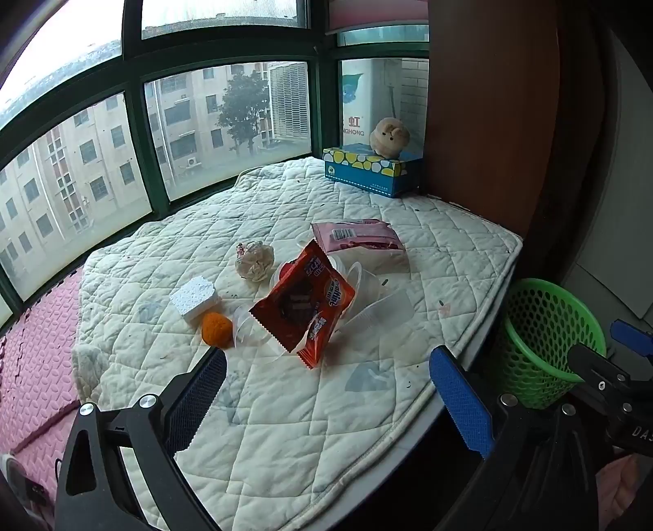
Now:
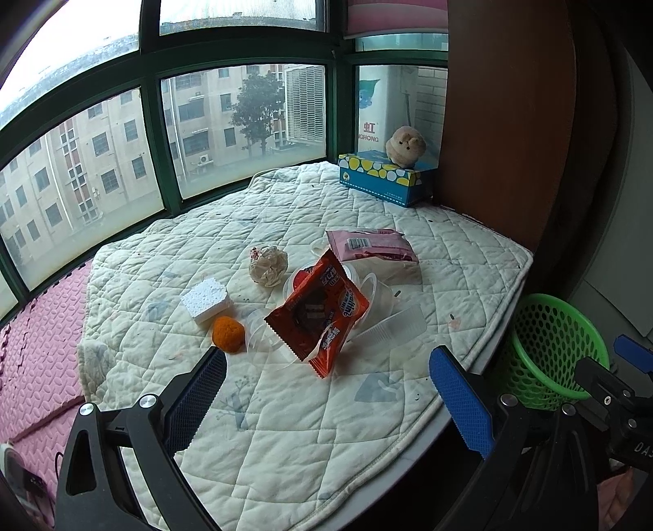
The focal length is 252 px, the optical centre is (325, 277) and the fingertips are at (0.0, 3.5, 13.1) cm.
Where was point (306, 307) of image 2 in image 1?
[292, 298]
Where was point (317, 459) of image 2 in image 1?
[310, 451]
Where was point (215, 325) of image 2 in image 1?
[204, 322]
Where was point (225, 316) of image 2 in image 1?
[213, 312]
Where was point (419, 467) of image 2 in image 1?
[414, 456]
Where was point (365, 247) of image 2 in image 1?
[350, 237]
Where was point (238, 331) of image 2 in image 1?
[227, 327]
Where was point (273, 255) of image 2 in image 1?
[259, 250]
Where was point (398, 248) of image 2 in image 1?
[383, 237]
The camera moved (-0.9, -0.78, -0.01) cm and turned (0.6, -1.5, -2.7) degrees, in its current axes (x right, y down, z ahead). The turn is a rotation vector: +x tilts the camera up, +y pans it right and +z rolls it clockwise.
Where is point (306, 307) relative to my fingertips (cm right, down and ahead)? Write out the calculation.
Same point in image 1: (292, 298)
Lens distortion: small
Corrected for the turn = (292, 298) rotated by (-0.6, 1.5, 2.7) degrees = (298, 299)
Disparity in x = 298 - 306 = -8 px, too small to triangulate
Estimated depth ≈ 24.3 cm
Right of the camera = (x - centre x) * depth / focal length = (306 - 325) * 24.3 / 252 = -1.8 cm
Down from the camera = (y - centre y) * depth / focal length = (307 - 277) * 24.3 / 252 = 2.9 cm
From the fingertips = (right, down, depth) - fingertips = (-1.8, 2.9, 24.3) - (0.0, 3.5, 13.1) = (-1.8, -0.6, 11.2) cm
Between the fingers? no
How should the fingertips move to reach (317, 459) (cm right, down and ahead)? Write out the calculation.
Same point in image 1: (310, 451)
Lens distortion: too large to triangulate
Estimated depth ≈ 18.2 cm
Right of the camera ≈ -0.7 cm
Down from the camera ≈ 16.2 cm
From the fingertips = (right, down, depth) - fingertips = (-0.7, 16.2, 18.2) - (0.0, 3.5, 13.1) = (-0.7, 12.7, 5.1) cm
Between the fingers? no
